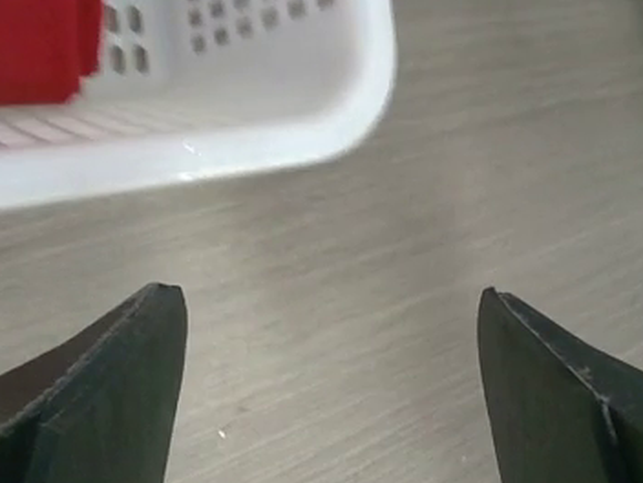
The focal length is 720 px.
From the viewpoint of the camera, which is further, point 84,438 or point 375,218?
point 375,218

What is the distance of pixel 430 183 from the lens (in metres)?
0.38

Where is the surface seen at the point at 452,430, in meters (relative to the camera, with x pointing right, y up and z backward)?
(0.070, -0.100, -0.383)

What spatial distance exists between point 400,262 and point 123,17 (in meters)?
0.17

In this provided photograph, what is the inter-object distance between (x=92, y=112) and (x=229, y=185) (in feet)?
0.24

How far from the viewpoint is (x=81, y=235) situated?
28.3 centimetres

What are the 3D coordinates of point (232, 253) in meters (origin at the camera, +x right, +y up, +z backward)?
(-0.039, -0.005, -0.317)

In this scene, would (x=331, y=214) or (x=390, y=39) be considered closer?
(x=390, y=39)

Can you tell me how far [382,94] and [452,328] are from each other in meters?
0.19

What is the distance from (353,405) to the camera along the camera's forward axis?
0.35 metres

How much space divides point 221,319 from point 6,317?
86mm

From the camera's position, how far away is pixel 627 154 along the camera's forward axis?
46.7cm

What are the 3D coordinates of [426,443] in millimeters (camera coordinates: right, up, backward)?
(55, -104, -373)

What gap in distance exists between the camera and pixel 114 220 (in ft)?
0.95

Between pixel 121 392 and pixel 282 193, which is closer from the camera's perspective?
pixel 121 392

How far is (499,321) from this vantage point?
0.420 feet

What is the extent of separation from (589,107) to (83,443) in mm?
422

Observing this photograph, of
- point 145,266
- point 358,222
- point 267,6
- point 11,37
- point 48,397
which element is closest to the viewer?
point 48,397

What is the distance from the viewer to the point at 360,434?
351mm

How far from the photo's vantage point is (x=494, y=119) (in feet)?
1.32

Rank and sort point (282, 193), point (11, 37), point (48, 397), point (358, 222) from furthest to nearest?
point (358, 222) → point (282, 193) → point (11, 37) → point (48, 397)

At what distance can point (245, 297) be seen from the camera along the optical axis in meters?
0.32

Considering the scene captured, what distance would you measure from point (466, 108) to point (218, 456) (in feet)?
0.73
